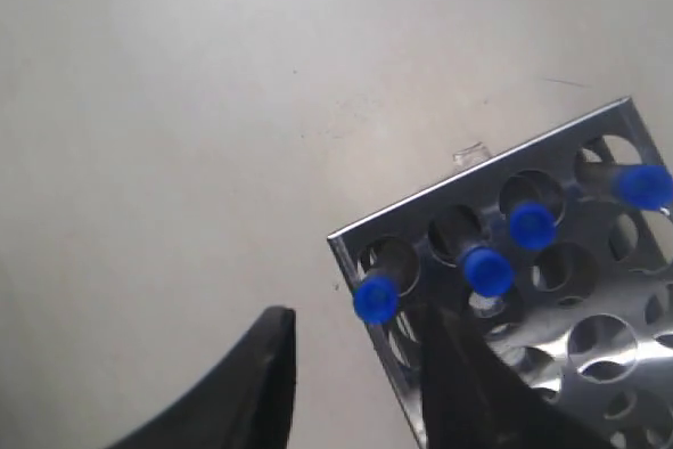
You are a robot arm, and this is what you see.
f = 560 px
The blue cap at <646, 186> lies to the gripper's right.
The distance from the camera to the blue cap at <646, 186> is 14.5 cm.
